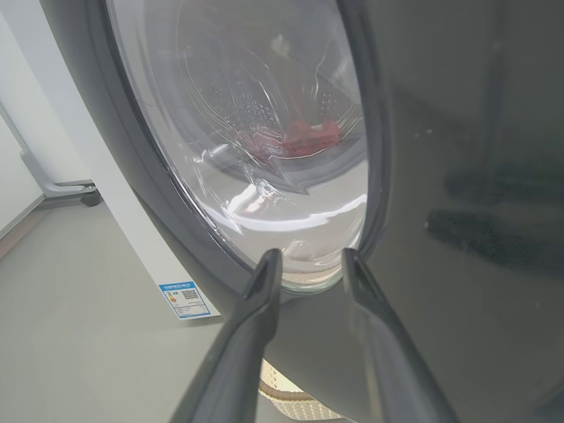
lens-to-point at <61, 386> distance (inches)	21.2
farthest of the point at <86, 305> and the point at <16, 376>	point at <86, 305>
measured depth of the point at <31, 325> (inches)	26.3
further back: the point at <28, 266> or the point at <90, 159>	point at <28, 266>
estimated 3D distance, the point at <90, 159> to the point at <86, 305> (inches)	18.4
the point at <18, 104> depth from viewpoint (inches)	37.3
